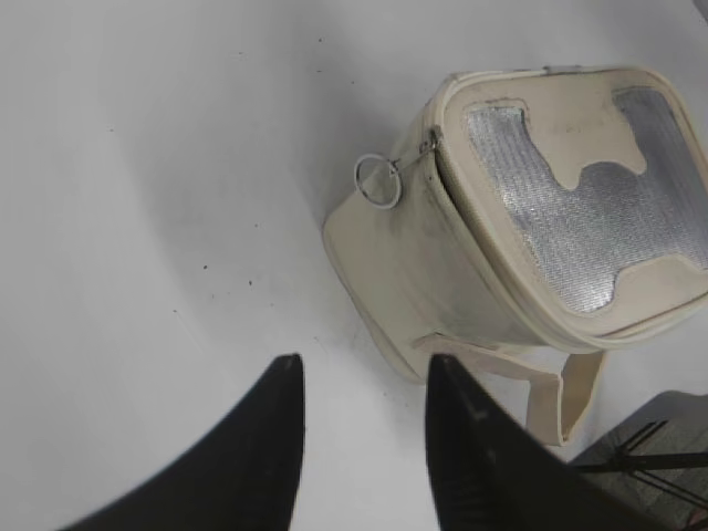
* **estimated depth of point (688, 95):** 0.61 metres
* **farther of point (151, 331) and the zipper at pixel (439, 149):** point (151, 331)
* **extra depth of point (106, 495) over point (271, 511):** 0.19 metres
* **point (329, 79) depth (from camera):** 0.42 metres
